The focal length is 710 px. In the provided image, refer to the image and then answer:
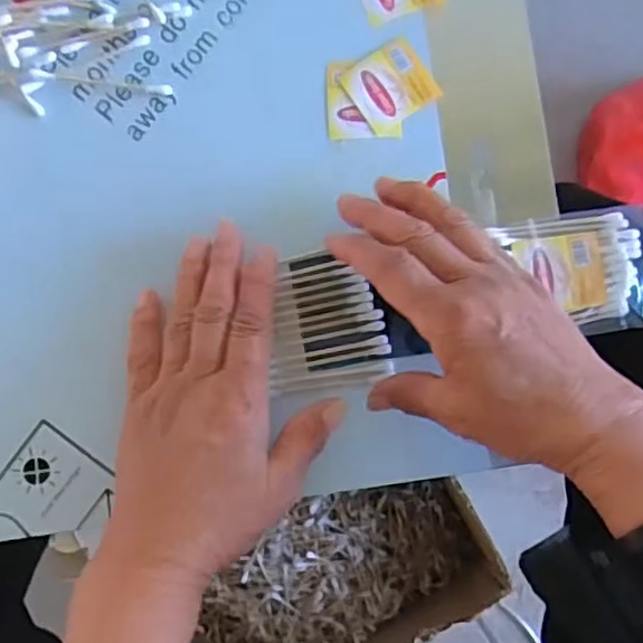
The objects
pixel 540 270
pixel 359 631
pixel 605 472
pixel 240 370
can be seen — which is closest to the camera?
pixel 605 472

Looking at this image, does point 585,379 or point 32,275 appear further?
point 32,275

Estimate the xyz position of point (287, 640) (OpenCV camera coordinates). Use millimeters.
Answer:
(-35, 328, 721)

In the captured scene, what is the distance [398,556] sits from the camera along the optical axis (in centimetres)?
74.6

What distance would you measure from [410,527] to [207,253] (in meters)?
0.498

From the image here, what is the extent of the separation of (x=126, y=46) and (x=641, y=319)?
1.015 ft

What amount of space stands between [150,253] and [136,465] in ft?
0.401

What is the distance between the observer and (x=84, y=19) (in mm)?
391

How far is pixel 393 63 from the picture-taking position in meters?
0.391

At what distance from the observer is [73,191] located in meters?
0.390

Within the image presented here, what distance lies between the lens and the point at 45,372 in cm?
39.7

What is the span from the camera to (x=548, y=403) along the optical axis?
0.292 metres

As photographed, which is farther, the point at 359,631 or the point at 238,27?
the point at 359,631

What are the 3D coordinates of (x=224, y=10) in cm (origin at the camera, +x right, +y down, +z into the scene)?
(-5.3, -16.9, 39.5)

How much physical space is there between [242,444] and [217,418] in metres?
0.016

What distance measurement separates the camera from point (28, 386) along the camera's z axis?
39.6cm

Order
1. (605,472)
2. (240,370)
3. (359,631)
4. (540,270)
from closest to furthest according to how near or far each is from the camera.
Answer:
(605,472), (240,370), (540,270), (359,631)

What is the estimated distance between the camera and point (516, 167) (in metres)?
0.390

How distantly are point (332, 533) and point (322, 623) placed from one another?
9.1 cm

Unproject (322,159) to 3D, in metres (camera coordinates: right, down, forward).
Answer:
(0.001, -0.088, 0.390)

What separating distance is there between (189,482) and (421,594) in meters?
0.511

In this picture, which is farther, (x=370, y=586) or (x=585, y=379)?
(x=370, y=586)

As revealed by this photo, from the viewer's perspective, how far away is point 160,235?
0.394m
